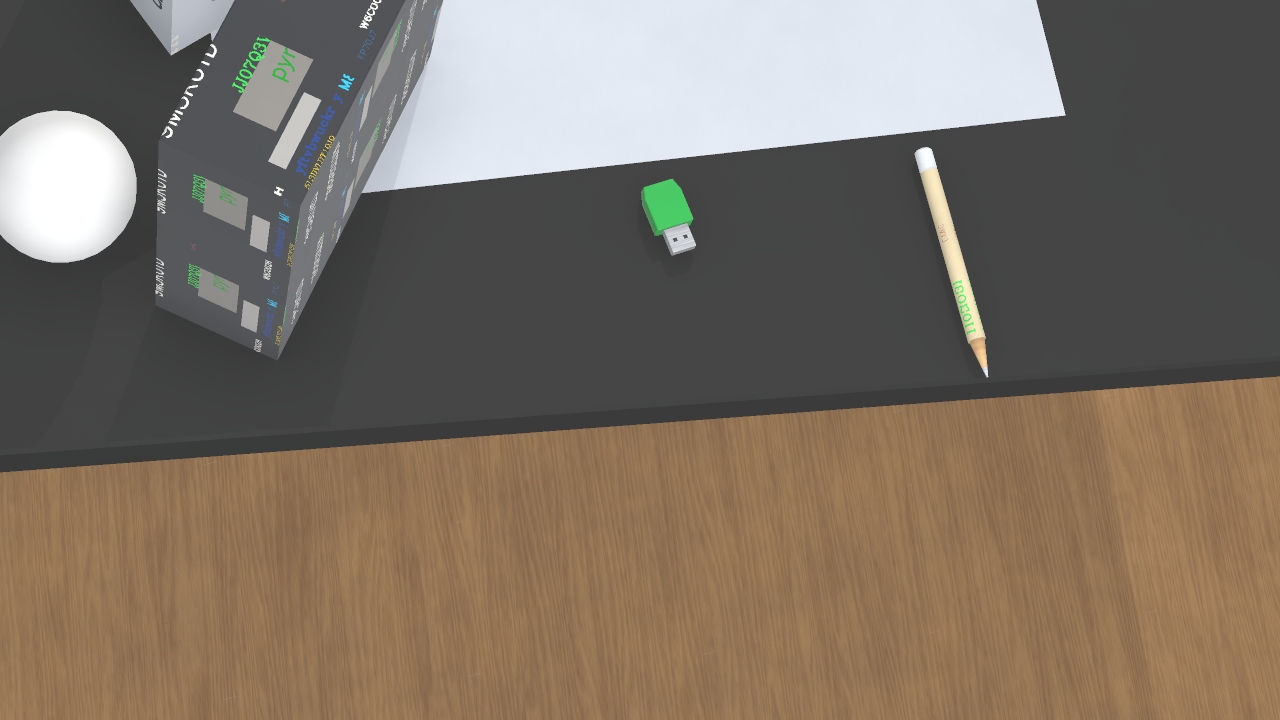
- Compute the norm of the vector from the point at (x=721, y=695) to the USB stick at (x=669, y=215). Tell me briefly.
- I'd say 84.0 centimetres.
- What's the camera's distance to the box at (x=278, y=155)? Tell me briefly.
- 104.5 centimetres.
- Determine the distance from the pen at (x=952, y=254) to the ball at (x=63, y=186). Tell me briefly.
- Close to 41.5 centimetres.
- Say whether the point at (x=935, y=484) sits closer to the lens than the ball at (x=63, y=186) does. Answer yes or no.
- no
